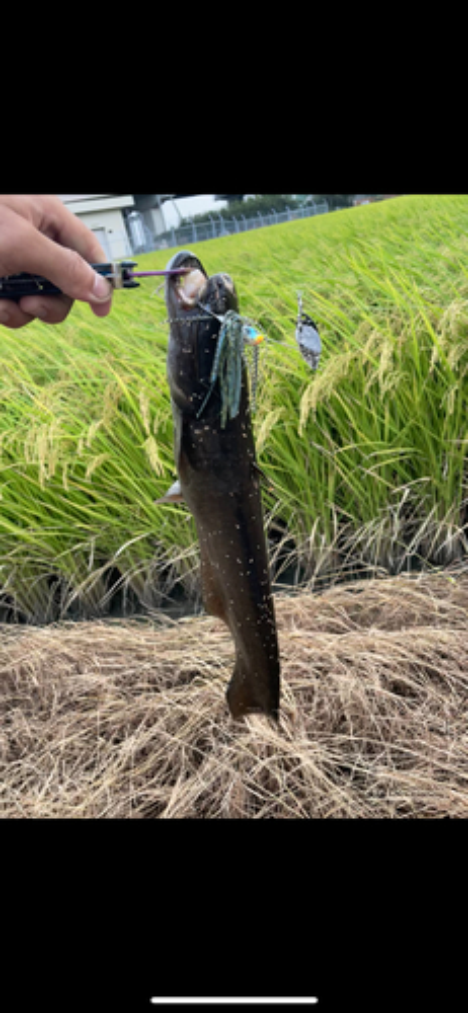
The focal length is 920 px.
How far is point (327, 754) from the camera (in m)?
1.118
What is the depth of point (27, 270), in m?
0.897
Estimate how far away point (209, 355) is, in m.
0.805
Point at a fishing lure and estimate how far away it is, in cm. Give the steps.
Location: (231, 363)
Edges: (223, 428), (238, 315)
Size in pixels = √((238 − 223)² + (428 − 315)²) = 114 px
True size ≈ 10.0 cm
Depth = focal length × true size ÷ size in pixels = 920 × 10.0 ÷ 114 = 80.7 cm
